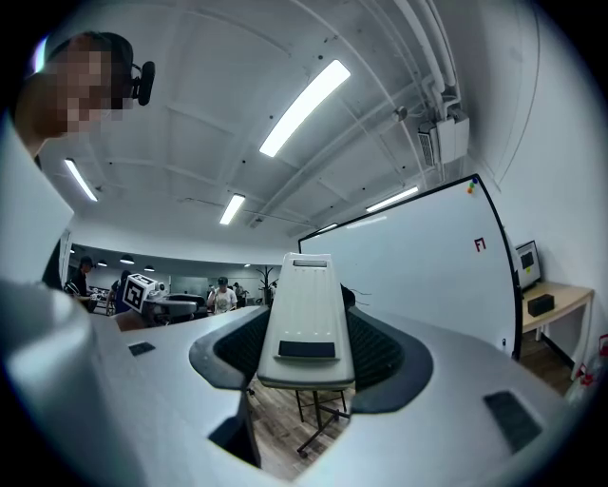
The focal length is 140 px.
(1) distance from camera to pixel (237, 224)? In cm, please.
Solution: 459.1
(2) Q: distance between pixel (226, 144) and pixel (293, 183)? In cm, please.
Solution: 161.6
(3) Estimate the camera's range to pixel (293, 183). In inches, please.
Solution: 125.5
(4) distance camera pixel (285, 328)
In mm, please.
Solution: 81
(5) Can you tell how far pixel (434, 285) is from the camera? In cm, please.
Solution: 52.3
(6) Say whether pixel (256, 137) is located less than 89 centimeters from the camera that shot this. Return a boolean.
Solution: false
